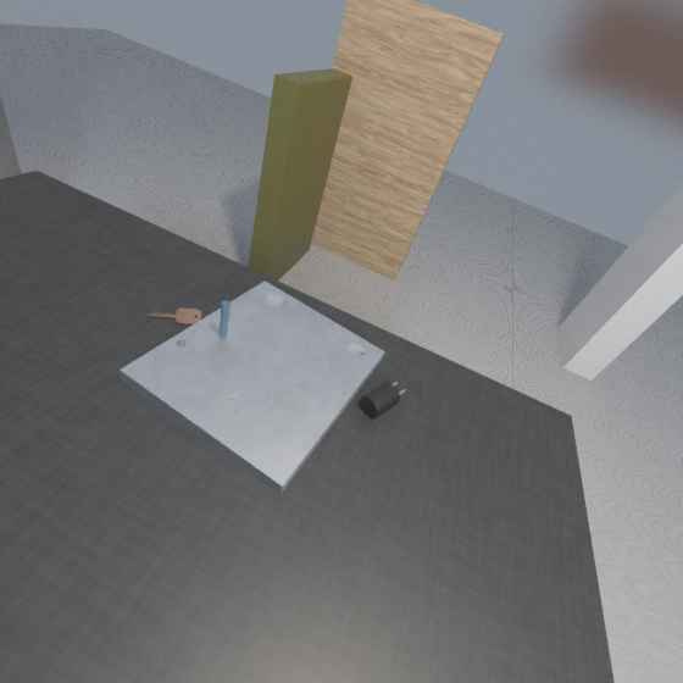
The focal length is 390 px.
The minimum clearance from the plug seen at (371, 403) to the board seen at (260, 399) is 9mm.
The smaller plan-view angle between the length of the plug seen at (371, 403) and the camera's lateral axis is 42°.
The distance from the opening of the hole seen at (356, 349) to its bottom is 8mm.
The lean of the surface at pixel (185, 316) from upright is 89°.
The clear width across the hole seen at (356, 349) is 21mm.
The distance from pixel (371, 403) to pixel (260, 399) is 114mm.
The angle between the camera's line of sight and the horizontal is 40°.
